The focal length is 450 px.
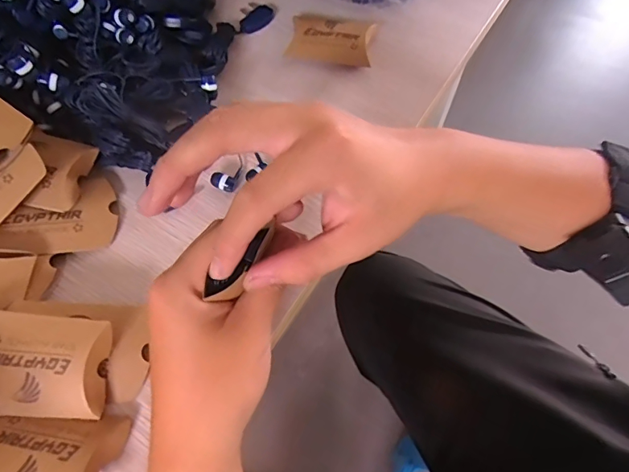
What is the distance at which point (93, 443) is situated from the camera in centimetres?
24.4

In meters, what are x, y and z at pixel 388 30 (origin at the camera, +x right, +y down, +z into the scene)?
(0.068, -0.190, 0.414)

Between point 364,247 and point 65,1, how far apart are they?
264mm

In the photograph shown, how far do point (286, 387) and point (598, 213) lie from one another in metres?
0.803

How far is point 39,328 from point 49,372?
0.026 m

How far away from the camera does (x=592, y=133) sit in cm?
133.4

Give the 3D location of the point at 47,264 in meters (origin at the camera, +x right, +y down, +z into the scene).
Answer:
(-0.175, 0.019, 0.295)

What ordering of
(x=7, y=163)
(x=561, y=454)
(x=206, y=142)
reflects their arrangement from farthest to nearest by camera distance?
(x=561, y=454), (x=7, y=163), (x=206, y=142)

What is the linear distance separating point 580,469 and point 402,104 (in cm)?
35.1

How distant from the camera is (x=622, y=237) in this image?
264 mm

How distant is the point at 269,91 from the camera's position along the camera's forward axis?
15.12 inches

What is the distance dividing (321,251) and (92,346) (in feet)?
0.473

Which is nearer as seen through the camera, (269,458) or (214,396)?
(214,396)

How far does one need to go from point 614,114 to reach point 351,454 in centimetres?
115.8

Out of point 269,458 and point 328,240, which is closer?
point 328,240

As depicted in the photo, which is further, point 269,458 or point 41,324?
point 269,458

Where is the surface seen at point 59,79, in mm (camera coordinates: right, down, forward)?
(-183, -112, 321)

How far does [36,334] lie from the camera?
25.5cm

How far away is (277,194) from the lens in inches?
7.76

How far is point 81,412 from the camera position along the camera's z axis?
25.3cm

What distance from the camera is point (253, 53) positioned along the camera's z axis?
0.407m

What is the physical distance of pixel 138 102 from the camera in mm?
336

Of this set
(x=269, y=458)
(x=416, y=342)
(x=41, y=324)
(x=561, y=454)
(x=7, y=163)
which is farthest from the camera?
(x=269, y=458)
